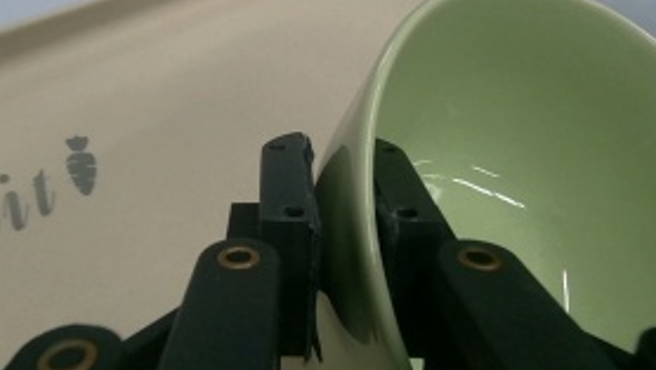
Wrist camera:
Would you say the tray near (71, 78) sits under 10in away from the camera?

yes

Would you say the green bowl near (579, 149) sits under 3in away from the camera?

no

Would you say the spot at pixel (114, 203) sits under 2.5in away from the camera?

no

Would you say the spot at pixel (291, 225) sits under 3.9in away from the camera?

yes

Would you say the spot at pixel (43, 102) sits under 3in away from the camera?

no

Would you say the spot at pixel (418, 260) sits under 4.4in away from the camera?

yes

